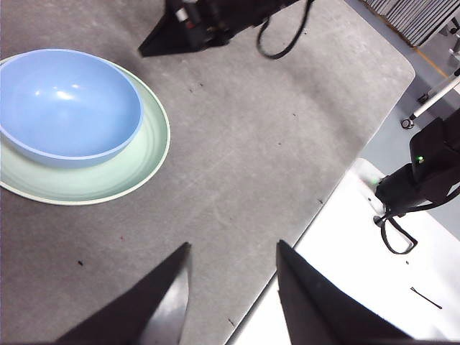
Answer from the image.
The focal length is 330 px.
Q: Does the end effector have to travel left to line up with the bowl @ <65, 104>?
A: Yes
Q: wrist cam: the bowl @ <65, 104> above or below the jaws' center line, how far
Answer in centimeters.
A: Up: 1.4 centimeters
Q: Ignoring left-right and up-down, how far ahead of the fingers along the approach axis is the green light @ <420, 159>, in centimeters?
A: 31.5 centimeters
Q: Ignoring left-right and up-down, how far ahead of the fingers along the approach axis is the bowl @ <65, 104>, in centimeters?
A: 27.0 centimeters
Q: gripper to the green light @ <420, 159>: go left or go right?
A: Right
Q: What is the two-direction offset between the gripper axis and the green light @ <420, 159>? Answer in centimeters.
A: Right: 24.8 centimeters and down: 6.6 centimeters
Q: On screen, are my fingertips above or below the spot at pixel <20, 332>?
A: Above
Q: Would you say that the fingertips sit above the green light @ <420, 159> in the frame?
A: No
